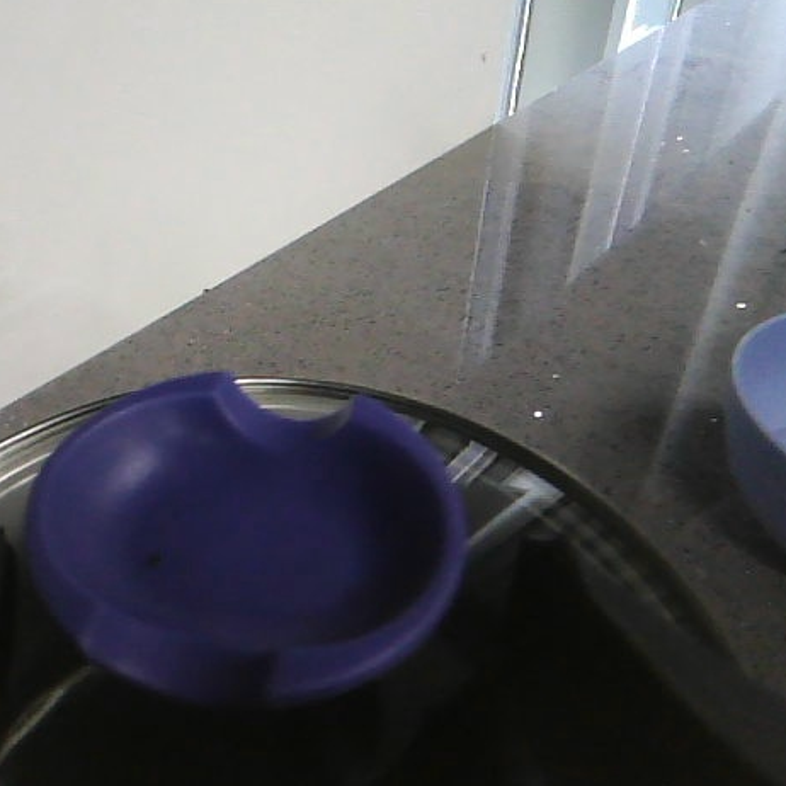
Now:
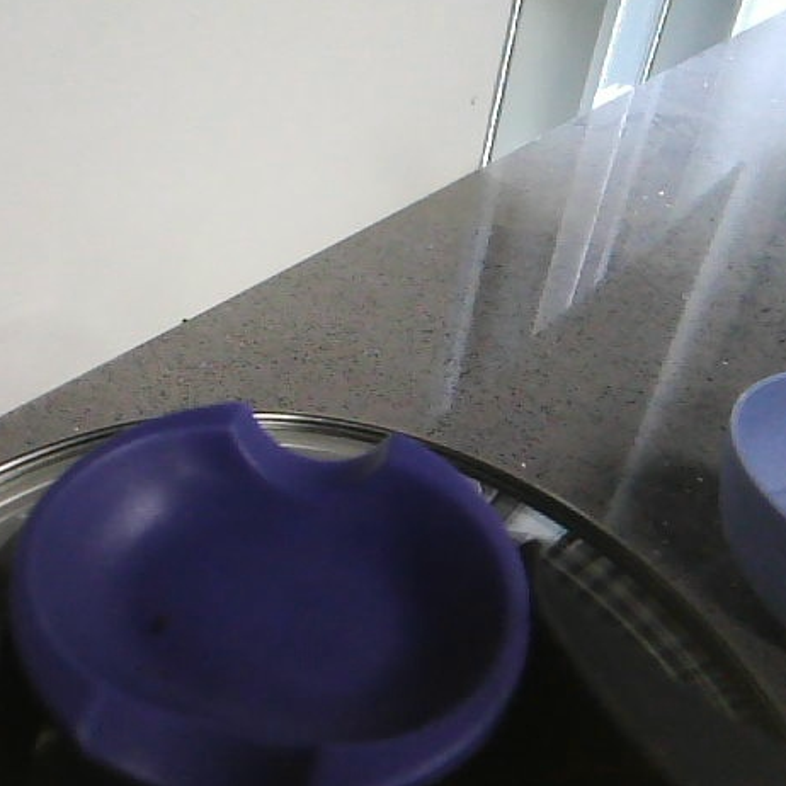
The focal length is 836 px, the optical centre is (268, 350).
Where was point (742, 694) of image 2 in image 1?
[699, 604]
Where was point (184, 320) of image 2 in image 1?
[205, 290]
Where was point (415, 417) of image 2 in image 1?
[432, 373]
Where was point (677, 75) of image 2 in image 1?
[700, 15]
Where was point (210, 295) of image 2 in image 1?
[229, 264]
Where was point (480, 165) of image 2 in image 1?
[494, 121]
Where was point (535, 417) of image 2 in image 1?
[549, 368]
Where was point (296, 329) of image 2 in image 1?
[315, 293]
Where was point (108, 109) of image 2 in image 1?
[119, 91]
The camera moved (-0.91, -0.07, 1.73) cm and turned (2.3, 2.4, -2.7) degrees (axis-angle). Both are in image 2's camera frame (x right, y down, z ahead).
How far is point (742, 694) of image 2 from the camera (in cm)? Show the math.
Match in image 1: (699, 604)
Lens distortion: small
Corrected for the turn = (699, 604) rotated by (-2.3, -2.4, 2.7) degrees = (648, 655)
Disparity in x = 648 - 742 = -94 px
Pixels from centre = 648 - 268 = 380 px
Depth = (focal length * move right - pixels from centre * move ahead) / disparity = (836 * (-0.91) - 380 * 1.73) / (-94) = (-760.76 - 657.4) / (-94) = -1418.16 / (-94) = 15.1 cm
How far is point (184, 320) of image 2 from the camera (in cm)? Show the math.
Match in image 1: (205, 290)
Lens distortion: small
Corrected for the turn = (205, 290) rotated by (-2.3, -2.4, 2.7) degrees = (172, 320)
Disparity in x = 172 - 184 = -12 px
Pixels from centre = 172 - 268 = -96 px
Depth = (focal length * move right - pixels from centre * move ahead) / disparity = (836 * (-0.91) - (-96) * 1.73) / (-12) = (-760.76 - (-166.08)) / (-12) = -594.68 / (-12) = 49.6 cm
